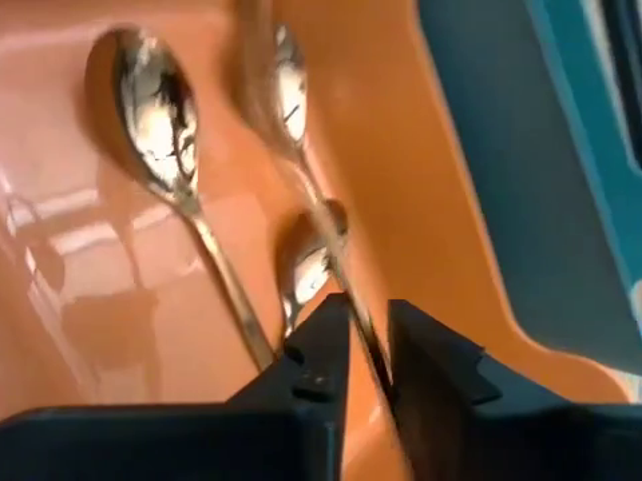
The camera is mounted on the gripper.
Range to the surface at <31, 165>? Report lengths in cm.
15.5 centimetres from the camera.
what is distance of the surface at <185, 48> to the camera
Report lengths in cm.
The depth is 18.8 centimetres.
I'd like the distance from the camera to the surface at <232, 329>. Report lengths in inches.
Around 7.7 inches.
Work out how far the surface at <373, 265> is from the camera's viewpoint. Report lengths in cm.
Roughly 22.2 centimetres.
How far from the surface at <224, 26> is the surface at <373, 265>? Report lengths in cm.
Roughly 13.4 centimetres in a straight line.
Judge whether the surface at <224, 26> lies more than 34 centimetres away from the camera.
no
